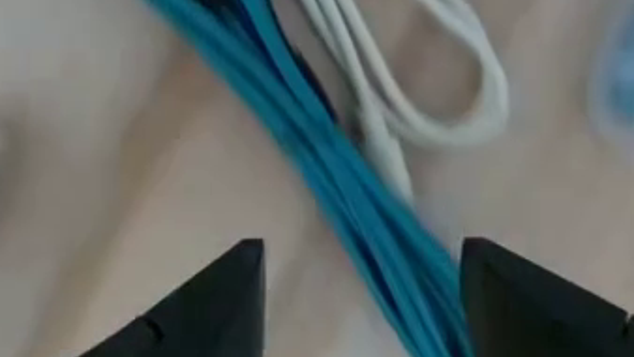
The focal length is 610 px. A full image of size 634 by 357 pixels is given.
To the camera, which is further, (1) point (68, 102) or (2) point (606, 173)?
(2) point (606, 173)

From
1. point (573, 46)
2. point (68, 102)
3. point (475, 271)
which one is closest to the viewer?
point (475, 271)

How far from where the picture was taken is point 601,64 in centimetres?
15.6

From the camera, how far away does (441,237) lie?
6.30 inches

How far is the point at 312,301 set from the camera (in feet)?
0.52

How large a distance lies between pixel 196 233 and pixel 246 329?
0.207 feet

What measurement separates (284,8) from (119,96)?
1.66 inches

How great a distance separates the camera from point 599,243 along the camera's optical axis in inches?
6.71

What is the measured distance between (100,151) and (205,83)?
28 mm

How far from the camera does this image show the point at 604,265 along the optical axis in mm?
173

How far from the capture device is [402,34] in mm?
143

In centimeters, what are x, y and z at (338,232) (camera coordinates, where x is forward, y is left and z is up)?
(15.1, -0.5, -1.3)

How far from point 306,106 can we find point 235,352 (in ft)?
0.23

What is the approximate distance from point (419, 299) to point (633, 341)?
3.44 inches

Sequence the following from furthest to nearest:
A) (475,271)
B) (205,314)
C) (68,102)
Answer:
(68,102), (475,271), (205,314)

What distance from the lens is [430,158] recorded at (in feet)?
0.50

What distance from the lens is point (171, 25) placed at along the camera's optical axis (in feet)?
0.43

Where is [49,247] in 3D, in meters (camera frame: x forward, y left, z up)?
(0.141, 0.062, -0.016)

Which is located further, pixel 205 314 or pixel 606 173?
pixel 606 173

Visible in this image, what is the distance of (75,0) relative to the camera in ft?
0.42

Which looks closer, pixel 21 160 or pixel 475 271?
pixel 475 271

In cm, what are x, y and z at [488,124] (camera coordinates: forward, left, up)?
(15.4, -4.3, 1.4)

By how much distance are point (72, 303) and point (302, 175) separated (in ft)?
0.21
